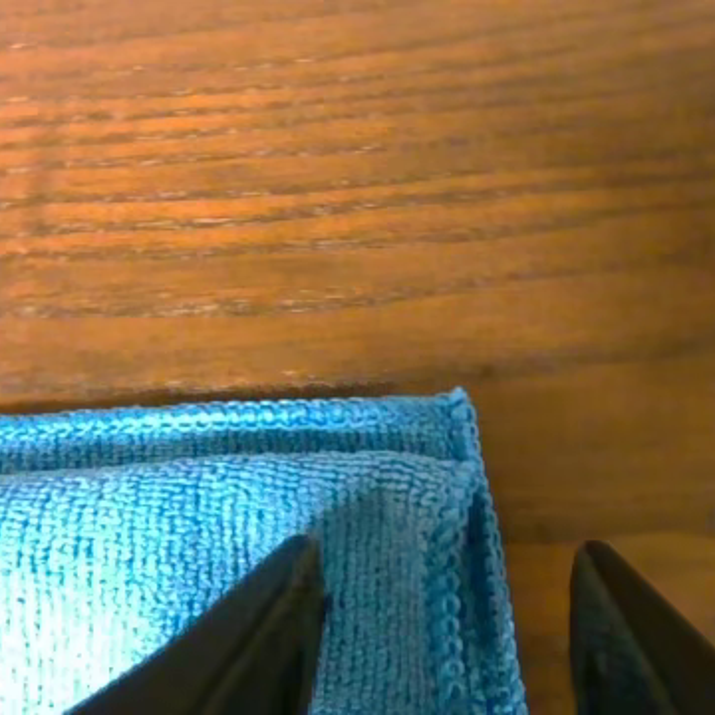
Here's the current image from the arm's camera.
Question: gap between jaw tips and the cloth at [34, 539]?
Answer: Approx. 6.3 cm

